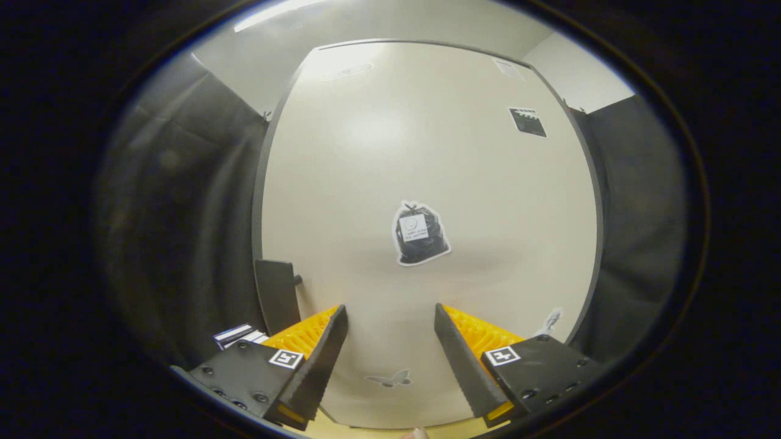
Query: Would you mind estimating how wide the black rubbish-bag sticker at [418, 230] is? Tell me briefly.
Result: Around 0.040 metres, I'd say.
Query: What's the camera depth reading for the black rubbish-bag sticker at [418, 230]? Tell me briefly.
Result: Depth: 0.156 metres.
